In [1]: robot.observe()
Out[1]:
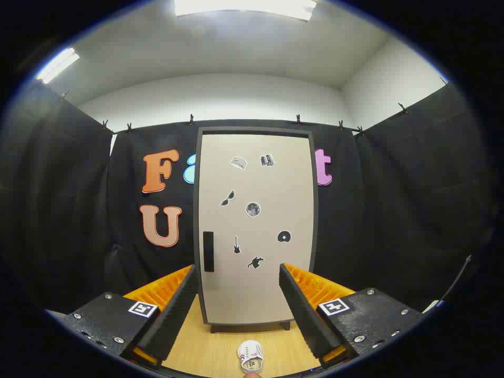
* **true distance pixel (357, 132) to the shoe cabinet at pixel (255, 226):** 54 in.
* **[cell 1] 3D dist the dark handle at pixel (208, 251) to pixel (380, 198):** 45 in.
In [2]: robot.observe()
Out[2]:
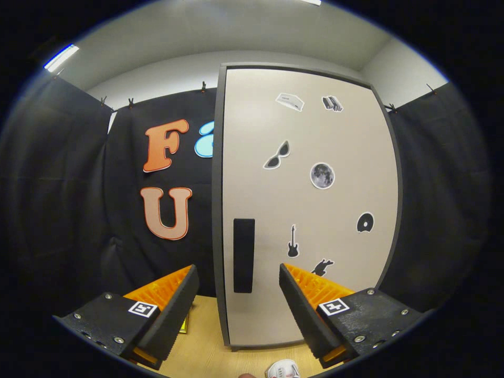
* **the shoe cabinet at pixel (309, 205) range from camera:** 10 in.
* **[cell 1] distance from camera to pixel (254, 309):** 18 in.
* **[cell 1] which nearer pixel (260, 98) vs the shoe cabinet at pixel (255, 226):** The shoe cabinet at pixel (255, 226).
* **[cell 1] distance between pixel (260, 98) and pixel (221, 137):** 59 in.
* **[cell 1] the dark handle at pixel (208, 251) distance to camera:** 17 in.
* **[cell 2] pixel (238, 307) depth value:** 10 in.
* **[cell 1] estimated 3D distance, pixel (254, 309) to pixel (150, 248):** 32 in.
